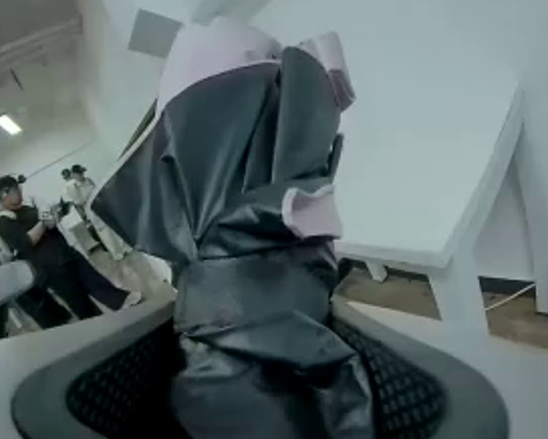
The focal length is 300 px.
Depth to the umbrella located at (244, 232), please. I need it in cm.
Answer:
9 cm.
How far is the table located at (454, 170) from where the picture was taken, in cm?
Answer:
46 cm.
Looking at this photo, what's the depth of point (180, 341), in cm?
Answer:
10 cm.
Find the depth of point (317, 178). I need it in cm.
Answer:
10 cm.
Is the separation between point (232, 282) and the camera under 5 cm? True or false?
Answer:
False.
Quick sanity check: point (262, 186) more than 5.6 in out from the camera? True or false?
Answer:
False.
